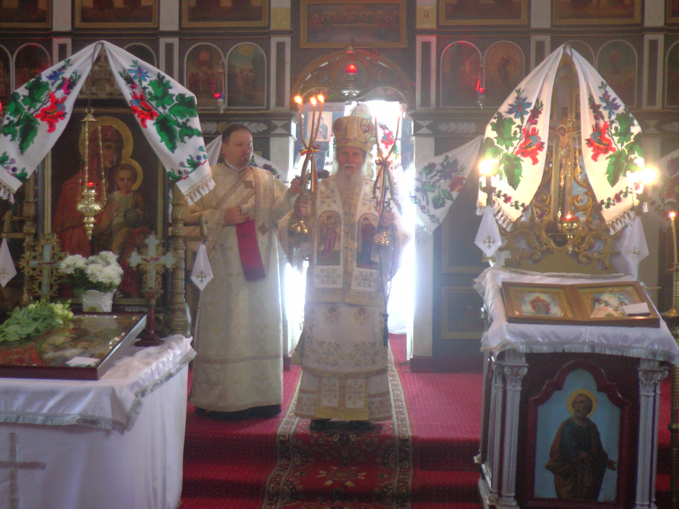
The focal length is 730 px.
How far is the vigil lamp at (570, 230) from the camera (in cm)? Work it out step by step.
Opposite edges: (559, 217), (571, 251)
Actual span ~ 18.8 cm
Span in pixels = sqrt((571 - 559)**2 + (251 - 217)**2) = 36 px
Depth = focal length * actual span / span in pixels = 730 * 18.8 / 36 = 381.2 cm
